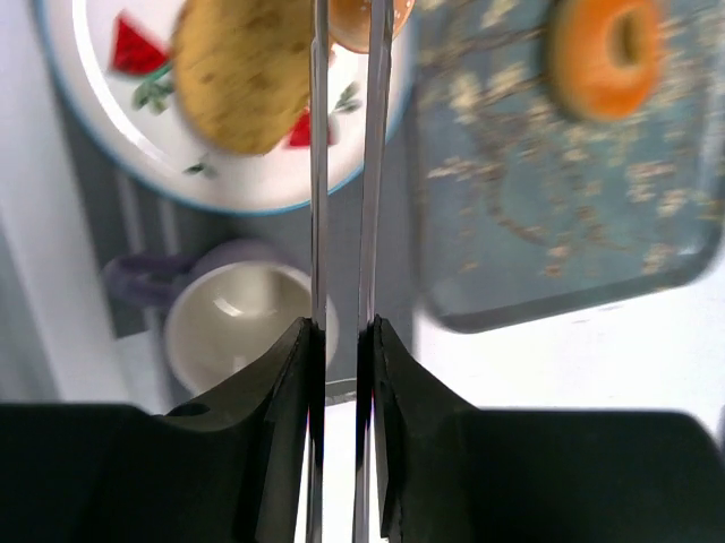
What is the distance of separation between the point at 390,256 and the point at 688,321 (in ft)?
1.15

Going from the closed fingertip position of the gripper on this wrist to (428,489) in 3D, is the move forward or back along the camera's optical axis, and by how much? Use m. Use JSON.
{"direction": "back", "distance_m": 0.105}

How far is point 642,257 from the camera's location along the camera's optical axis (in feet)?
1.34

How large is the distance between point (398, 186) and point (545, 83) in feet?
0.45

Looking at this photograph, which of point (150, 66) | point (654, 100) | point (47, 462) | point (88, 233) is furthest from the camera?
point (654, 100)

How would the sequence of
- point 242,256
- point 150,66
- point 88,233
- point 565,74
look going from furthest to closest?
point 565,74, point 88,233, point 150,66, point 242,256

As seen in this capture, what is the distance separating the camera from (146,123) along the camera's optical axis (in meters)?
0.26

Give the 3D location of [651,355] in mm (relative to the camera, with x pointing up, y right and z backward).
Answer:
(-81, 303, -460)

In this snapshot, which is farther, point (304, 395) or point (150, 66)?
point (150, 66)

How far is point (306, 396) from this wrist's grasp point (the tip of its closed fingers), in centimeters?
3.8

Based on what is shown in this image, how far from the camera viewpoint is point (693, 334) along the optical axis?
18.40 inches

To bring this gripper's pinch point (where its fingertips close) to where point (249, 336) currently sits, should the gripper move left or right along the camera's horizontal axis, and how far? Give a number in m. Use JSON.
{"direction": "left", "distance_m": 0.071}

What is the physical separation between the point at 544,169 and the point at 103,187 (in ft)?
1.04

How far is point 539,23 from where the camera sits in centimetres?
31.5

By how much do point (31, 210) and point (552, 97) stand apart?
0.37m

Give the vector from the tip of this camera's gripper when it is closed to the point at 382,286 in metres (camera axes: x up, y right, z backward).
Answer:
(0.010, 0.021, -0.189)

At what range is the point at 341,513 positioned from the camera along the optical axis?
0.41 meters

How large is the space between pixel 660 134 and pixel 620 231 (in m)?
0.09

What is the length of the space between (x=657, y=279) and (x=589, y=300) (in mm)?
76

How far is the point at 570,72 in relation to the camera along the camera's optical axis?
0.30m

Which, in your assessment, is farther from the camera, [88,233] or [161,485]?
[88,233]

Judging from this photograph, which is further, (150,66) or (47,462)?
(150,66)

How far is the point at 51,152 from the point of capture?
0.872ft

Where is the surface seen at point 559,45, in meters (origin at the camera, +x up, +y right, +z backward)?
(0.158, 0.133, -0.298)

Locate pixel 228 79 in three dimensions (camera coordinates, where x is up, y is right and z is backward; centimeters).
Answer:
(11.2, -7.6, -24.9)

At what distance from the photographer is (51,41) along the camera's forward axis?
23.6 centimetres

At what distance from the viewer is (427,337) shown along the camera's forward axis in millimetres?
376
